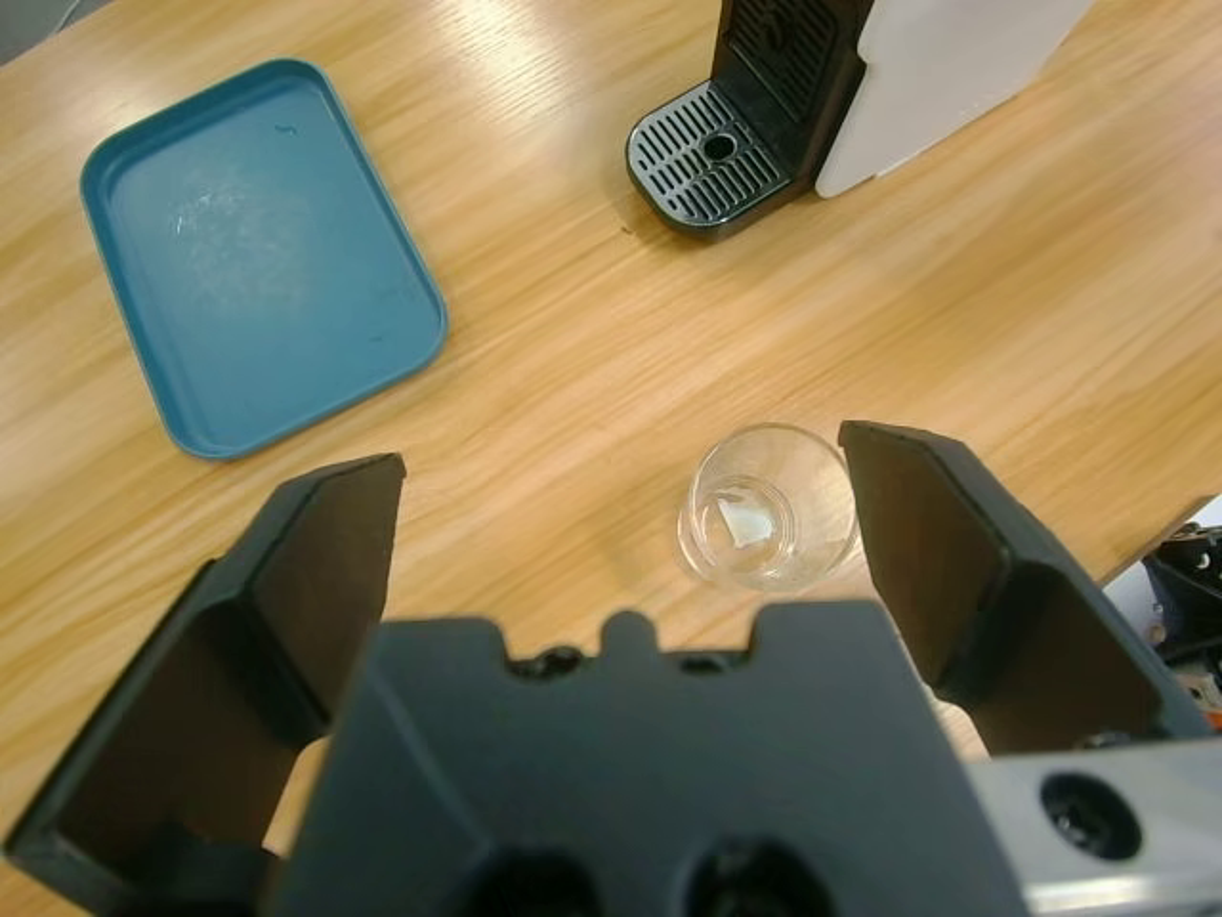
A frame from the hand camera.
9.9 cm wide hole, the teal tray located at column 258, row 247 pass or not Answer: no
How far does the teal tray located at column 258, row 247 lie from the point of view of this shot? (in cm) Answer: I'd say 34.7 cm.
